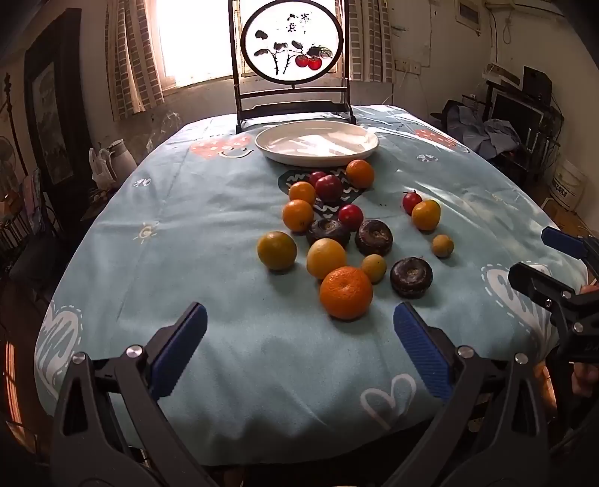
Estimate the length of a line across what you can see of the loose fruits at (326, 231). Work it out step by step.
Real size ~ 4.7 cm
Edge pixels: (308, 229), (351, 234)
Size in the image = sqrt((351 - 308)**2 + (234 - 229)**2) = 43 px
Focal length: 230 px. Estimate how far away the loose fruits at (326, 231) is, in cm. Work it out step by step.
Depth = focal length * real size / size in the image = 230 * 4.7 / 43 = 25.1 cm
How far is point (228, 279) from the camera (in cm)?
22.6
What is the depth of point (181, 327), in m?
0.085
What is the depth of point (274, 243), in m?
0.218
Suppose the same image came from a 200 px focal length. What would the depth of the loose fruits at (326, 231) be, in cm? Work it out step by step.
Depth = focal length * real size / size in the image = 200 * 4.7 / 43 = 21.9 cm
